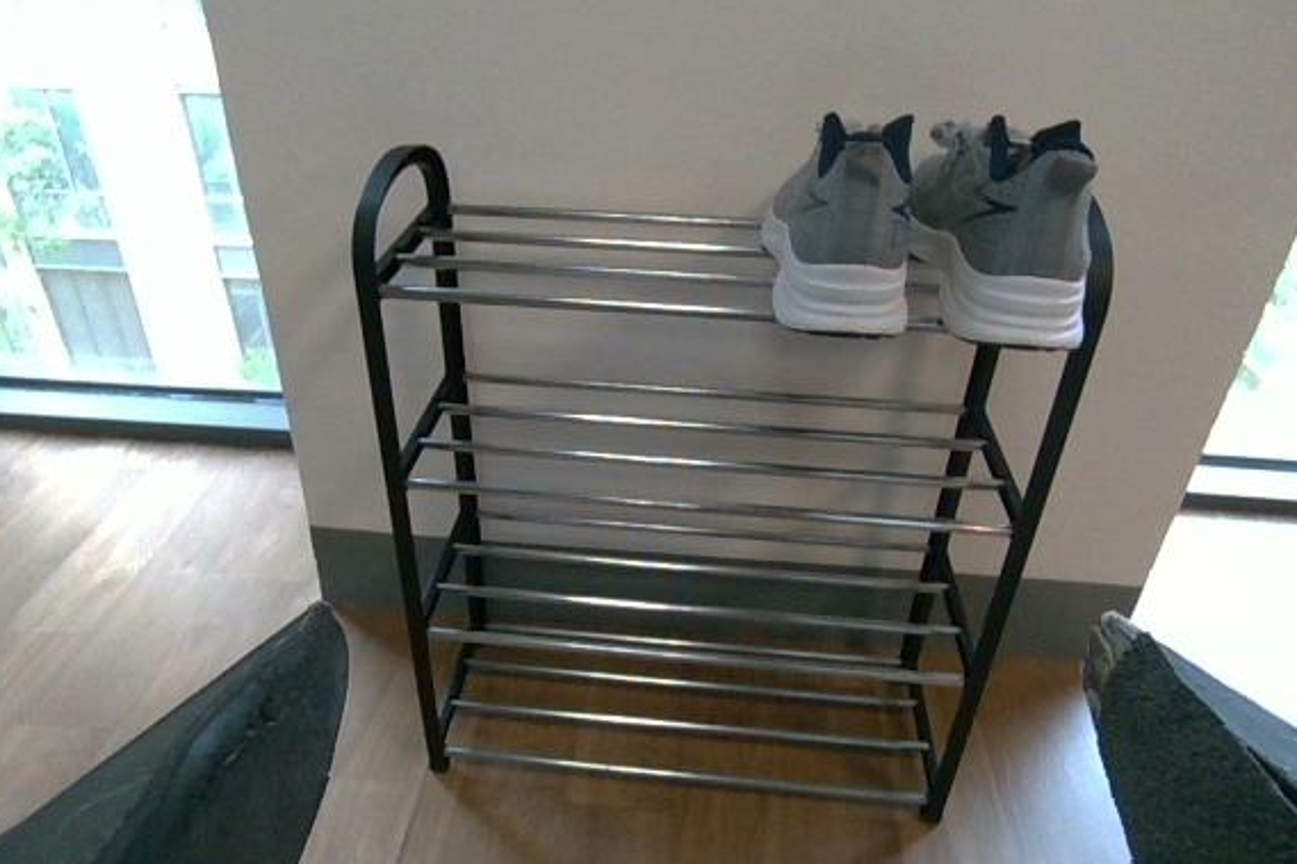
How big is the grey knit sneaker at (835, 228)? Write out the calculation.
Actual size ≈ 13.1 cm
Edges: (832, 331), (839, 119)
Size in the image = sqrt((839 - 832)^2 + (331 - 119)^2) = 212 px
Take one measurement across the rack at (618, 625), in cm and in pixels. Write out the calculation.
Actual size ≈ 49.7 cm
Edges: (382, 458), (1041, 514)
Size in the image = sqrt((1041 - 382)^2 + (514 - 458)^2) = 661 px
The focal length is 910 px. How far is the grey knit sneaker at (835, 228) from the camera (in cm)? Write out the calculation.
Depth = focal length * actual size / size in the image = 910 * 13.1 / 212 = 56.2 cm
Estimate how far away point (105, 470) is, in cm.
139.6
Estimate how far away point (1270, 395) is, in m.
1.353
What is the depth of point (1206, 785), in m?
0.080
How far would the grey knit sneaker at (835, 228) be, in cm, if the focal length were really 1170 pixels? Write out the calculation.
Depth = focal length * actual size / size in the image = 1170 * 13.1 / 212 = 72.3 cm
